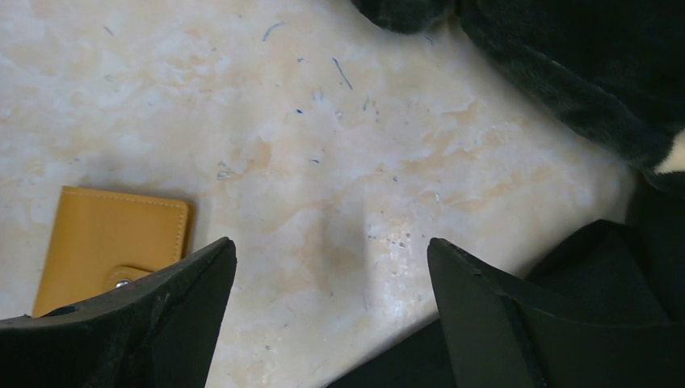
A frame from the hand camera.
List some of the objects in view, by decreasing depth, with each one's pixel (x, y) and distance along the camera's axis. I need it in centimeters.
tan leather wallet: [100, 240], 19.6 cm
black cloth: [609, 273], 19.4 cm
black plush toy: [611, 71], 17.5 cm

